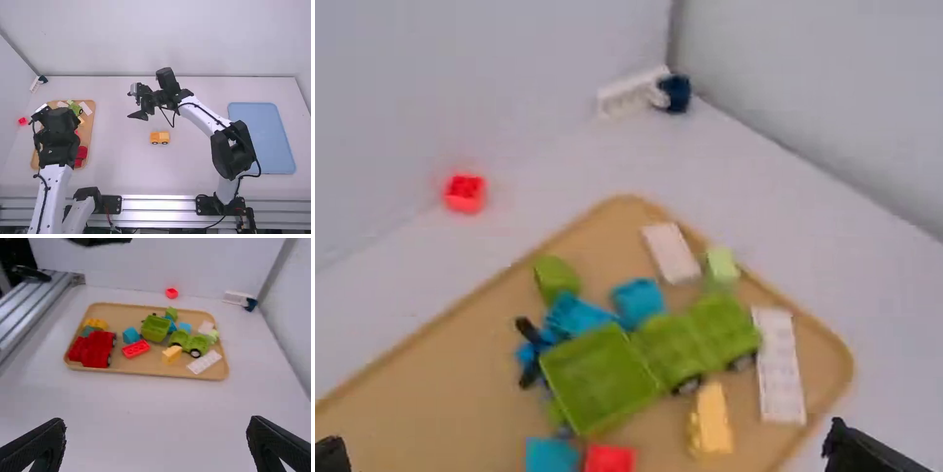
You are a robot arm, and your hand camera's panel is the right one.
Input: how long the pale yellow block at (712, 421) in real life
Use millimetres.
Output: It comes to about 46 millimeters.
Input: For this image, determine the depth of the pale yellow block at (712, 421). Use millimetres.
Output: Somewhere near 332 millimeters.
Input: open gripper how much for the pale yellow block at (712, 421)? Use millimetres.
Output: My estimate is 27 millimeters.
